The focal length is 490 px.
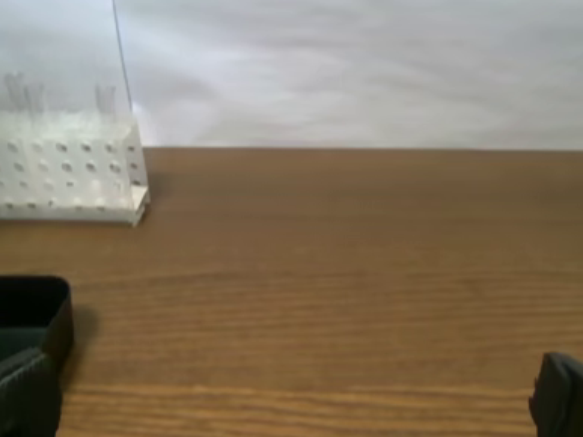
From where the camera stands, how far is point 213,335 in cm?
35.4

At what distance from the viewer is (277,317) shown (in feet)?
1.216

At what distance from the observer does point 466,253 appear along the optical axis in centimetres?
44.1

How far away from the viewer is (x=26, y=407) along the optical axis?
0.087 m

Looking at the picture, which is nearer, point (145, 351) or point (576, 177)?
point (145, 351)

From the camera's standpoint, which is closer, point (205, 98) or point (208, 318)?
point (208, 318)

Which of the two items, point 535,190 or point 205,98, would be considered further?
point 205,98

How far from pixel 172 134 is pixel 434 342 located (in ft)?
1.409

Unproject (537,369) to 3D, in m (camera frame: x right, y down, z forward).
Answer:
(0.165, 0.102, 0.326)

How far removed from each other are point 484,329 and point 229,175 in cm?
32.8

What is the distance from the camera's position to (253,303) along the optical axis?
38.4 cm

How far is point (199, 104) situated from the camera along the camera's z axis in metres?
0.614

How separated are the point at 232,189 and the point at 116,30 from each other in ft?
0.752

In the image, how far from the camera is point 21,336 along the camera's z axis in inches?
13.68

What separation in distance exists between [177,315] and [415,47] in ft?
1.352

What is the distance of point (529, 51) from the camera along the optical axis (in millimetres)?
578

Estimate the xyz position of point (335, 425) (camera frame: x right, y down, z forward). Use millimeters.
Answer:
(26, 123, 290)

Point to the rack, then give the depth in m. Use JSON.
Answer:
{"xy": [42, 175], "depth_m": 0.462}
